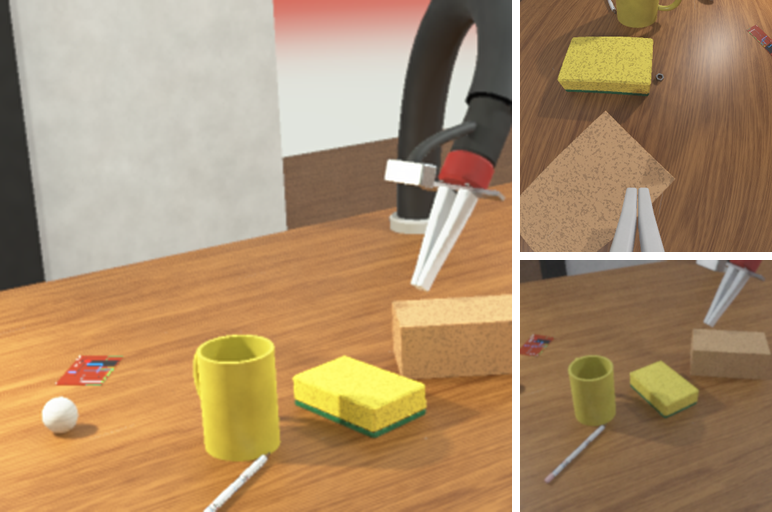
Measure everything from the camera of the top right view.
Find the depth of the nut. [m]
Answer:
0.221 m
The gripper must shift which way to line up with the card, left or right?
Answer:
right
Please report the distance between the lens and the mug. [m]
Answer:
0.214 m
